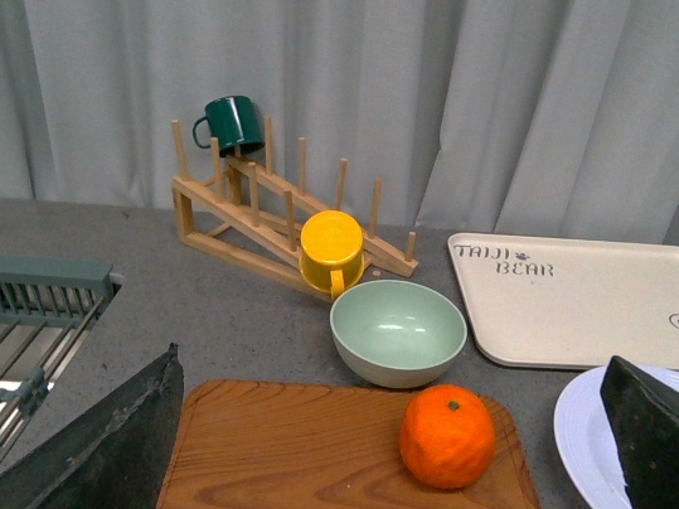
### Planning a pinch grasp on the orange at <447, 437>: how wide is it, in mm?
Approximately 71 millimeters

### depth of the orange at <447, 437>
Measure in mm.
Approximately 367 millimeters

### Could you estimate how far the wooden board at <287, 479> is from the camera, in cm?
Approximately 40.2 centimeters

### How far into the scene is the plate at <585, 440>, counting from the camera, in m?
Approximately 0.431 meters

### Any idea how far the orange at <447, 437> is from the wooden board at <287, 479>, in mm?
Approximately 133 millimeters

